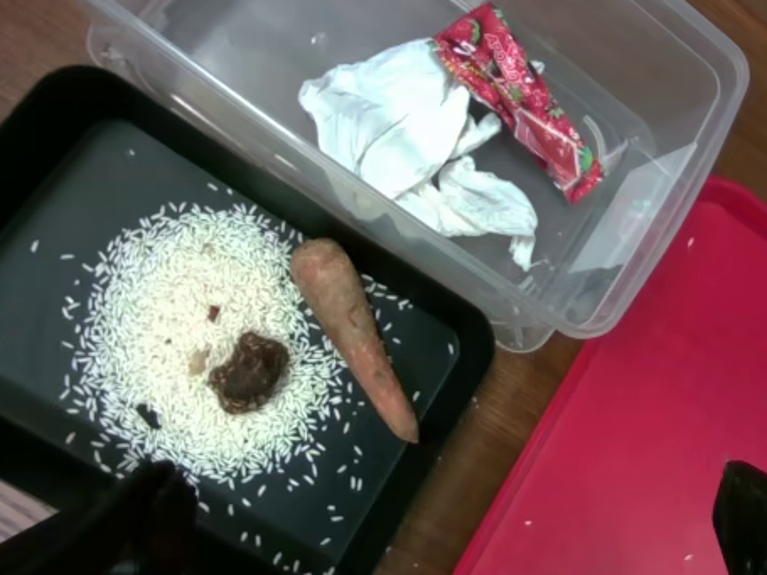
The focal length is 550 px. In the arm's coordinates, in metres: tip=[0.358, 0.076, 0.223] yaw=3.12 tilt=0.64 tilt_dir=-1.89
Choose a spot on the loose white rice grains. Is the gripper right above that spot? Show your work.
Loose white rice grains: at (167, 312)
Spot straight below the gripper: (364, 412)
Error right in the picture ≈ -0.110 m
Error up in the picture ≈ 0.053 m
Picture right, in the arm's axes = (cos(yaw), sin(yaw)) = (cos(3.12), sin(3.12)) = (-1.000, 0.022)
Picture up, in the arm's axes = (-sin(yaw), cos(yaw)) = (-0.022, -1.000)
Move = error right * picture right + error up * picture up = -0.110 * (-1.000, 0.022) + 0.053 * (-0.022, -1.000) = (0.109, -0.055) m
Target = tip + move = (0.358, 0.076) + (0.109, -0.055) = (0.467, 0.021) m
Length of the move = sqrt(0.109^2 + (-0.055)^2) = 0.122 m
Lined up (within 0.02 m)? 0.122 >= 0.02, so no
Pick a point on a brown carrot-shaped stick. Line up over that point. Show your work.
Brown carrot-shaped stick: at (351, 334)
Spot straight below the gripper: (364, 412)
Error right in the picture ≈ -0.011 m
Error up in the picture ≈ 0.042 m
Picture right, in the arm's axes = (cos(yaw), sin(yaw)) = (cos(3.12), sin(3.12)) = (-1.000, 0.022)
Picture up, in the arm's axes = (-sin(yaw), cos(yaw)) = (-0.022, -1.000)
Move = error right * picture right + error up * picture up = -0.011 * (-1.000, 0.022) + 0.042 * (-0.022, -1.000) = (0.010, -0.042) m
Target = tip + move = (0.358, 0.076) + (0.010, -0.042) = (0.368, 0.034) m
Length of the move = sqrt(0.010^2 + (-0.042)^2) = 0.043 m
Lined up to begin with (within 0.02 m)? 0.043 >= 0.02, so no
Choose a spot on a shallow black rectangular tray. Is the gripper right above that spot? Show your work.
Shallow black rectangular tray: at (16, 260)
Spot straight below the gripper: (364, 412)
Error right in the picture ≈ -0.187 m
Error up in the picture ≈ 0.077 m
Picture right, in the arm's axes = (cos(yaw), sin(yaw)) = (cos(3.12), sin(3.12)) = (-1.000, 0.022)
Picture up, in the arm's axes = (-sin(yaw), cos(yaw)) = (-0.022, -1.000)
Move = error right * picture right + error up * picture up = -0.187 * (-1.000, 0.022) + 0.077 * (-0.022, -1.000) = (0.185, -0.081) m
Target = tip + move = (0.358, 0.076) + (0.185, -0.081) = (0.543, -0.005) m
Length of the move = sqrt(0.185^2 + (-0.081)^2) = 0.202 m
Lined up (within 0.02 m)? 0.202 >= 0.02, so no
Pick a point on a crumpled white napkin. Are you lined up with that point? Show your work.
Crumpled white napkin: at (418, 135)
Spot straight below the gripper: (364, 412)
Error right in the picture ≈ 0.024 m
Error up in the picture ≈ 0.163 m
Picture right, in the arm's axes = (cos(yaw), sin(yaw)) = (cos(3.12), sin(3.12)) = (-1.000, 0.022)
Picture up, in the arm's axes = (-sin(yaw), cos(yaw)) = (-0.022, -1.000)
Move = error right * picture right + error up * picture up = 0.024 * (-1.000, 0.022) + 0.163 * (-0.022, -1.000) = (-0.028, -0.162) m
Target = tip + move = (0.358, 0.076) + (-0.028, -0.162) = (0.330, -0.086) m
Length of the move = sqrt((-0.028)^2 + (-0.162)^2) = 0.164 m
Lined up (within 0.02 m)? 0.164 >= 0.02, so no
